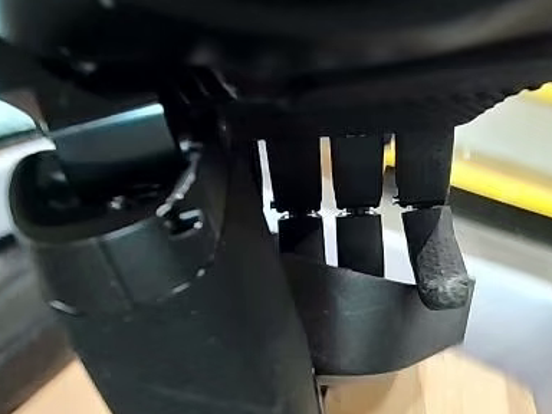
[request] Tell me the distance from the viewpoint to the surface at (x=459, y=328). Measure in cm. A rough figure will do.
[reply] 14 centimeters.
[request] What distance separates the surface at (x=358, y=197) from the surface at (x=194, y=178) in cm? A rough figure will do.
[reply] 11 centimeters.
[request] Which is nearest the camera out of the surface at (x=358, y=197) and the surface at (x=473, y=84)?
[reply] The surface at (x=473, y=84).
